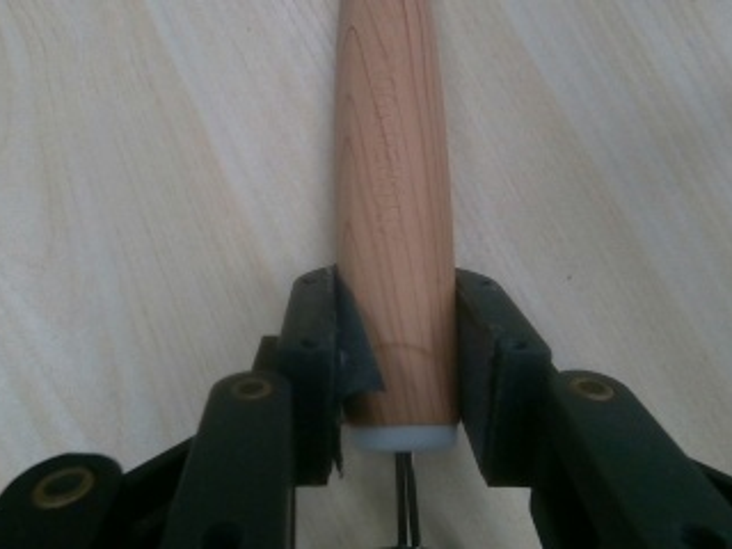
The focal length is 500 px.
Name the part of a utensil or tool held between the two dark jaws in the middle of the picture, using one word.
Handle
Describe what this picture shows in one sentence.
A dark robotic gripper holds a wood-grained handle with a pale end cap and metal wires coming out of it, above a light wood-patterned surface.
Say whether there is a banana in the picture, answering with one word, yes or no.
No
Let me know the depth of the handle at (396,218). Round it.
Maybe 0.08 meters.
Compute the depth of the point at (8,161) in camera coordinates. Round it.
The camera is 0.12 meters from the point at (8,161).
